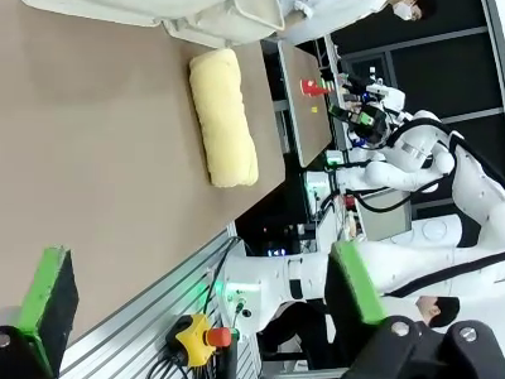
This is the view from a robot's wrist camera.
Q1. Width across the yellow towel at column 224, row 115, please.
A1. The breadth of the yellow towel at column 224, row 115 is about 3 in.

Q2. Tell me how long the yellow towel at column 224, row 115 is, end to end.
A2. The longest side of the yellow towel at column 224, row 115 is approximately 8 in.

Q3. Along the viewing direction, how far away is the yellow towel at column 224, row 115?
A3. The yellow towel at column 224, row 115 appears at a camera distance of 27 in.

